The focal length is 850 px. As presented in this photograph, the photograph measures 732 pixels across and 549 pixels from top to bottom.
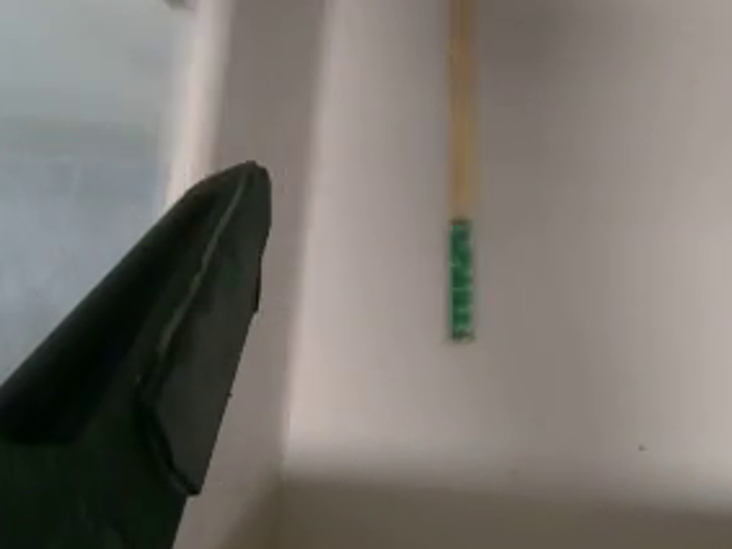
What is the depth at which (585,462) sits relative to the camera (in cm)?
47.7

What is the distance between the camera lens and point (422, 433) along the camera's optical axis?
50.7 centimetres

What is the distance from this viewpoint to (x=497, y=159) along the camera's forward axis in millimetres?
493

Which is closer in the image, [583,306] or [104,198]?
[583,306]

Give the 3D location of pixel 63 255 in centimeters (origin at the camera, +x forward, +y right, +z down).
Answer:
(99.9, -32.1, -2.3)

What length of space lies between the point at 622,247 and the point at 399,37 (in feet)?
0.61

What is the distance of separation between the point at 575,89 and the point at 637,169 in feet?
0.20

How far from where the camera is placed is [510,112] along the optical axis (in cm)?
49.0

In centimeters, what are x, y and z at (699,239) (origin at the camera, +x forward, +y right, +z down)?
(45.5, 18.7, -1.9)

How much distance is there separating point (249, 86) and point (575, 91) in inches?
7.18

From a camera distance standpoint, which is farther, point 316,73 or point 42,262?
point 42,262

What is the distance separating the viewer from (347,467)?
1.705 ft

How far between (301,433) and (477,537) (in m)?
0.12

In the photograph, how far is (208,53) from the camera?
0.41 m

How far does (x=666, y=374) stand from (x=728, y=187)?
0.11 meters

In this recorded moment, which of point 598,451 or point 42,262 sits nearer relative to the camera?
point 598,451

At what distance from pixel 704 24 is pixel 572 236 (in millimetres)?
145

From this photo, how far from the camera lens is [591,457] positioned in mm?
476

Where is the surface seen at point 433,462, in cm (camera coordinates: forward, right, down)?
(50.5, 4.1, 10.9)

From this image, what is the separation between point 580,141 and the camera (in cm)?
47.7

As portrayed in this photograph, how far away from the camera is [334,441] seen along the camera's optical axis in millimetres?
522
